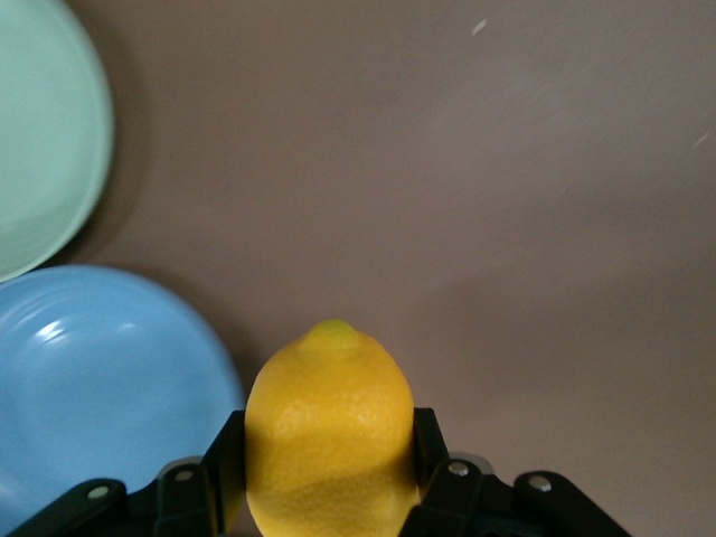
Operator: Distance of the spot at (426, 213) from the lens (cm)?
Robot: 27.9 cm
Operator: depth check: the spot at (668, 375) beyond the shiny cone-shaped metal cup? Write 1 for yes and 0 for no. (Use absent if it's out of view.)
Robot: absent
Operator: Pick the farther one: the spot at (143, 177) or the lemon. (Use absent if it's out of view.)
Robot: the spot at (143, 177)
